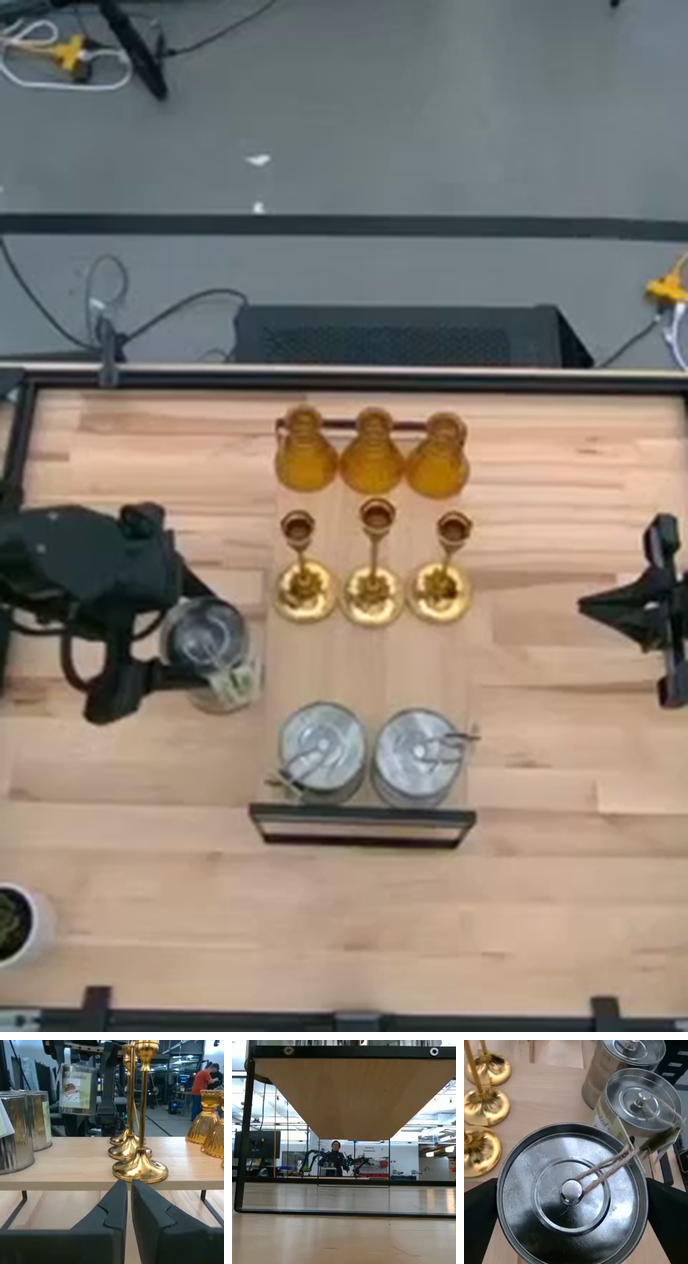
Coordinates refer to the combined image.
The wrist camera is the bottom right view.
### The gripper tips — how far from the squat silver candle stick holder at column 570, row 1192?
Approx. 0.015 m

